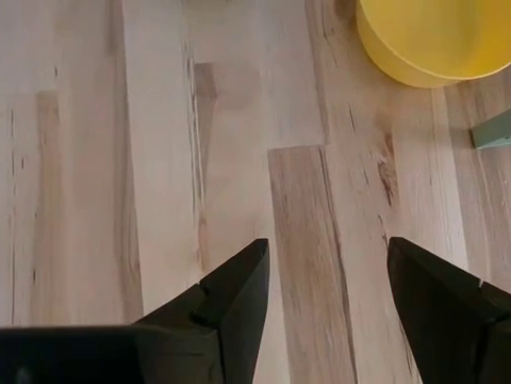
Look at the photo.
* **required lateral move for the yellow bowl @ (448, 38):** right
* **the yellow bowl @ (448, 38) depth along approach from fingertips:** 18.0 cm
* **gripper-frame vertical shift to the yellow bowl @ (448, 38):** 7.3 cm up
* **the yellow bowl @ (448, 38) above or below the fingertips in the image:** above
